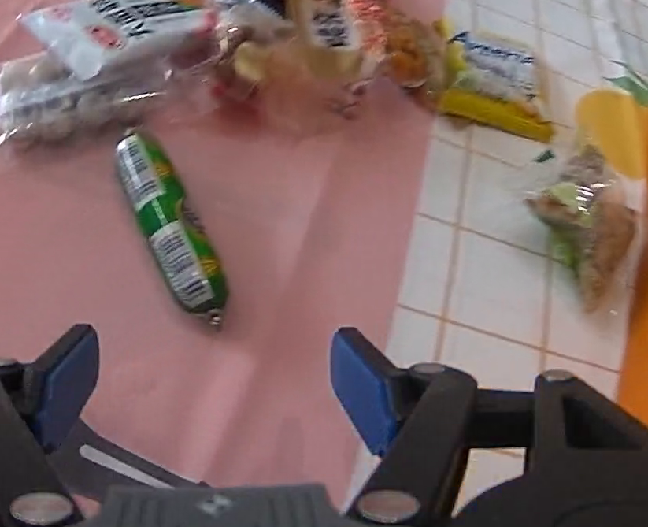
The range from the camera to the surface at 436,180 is 0.28 metres.
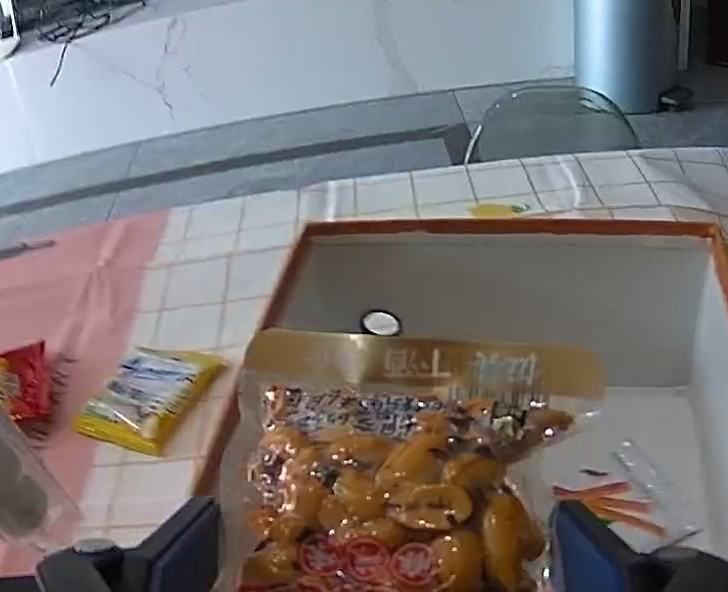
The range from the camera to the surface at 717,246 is 0.34 metres.
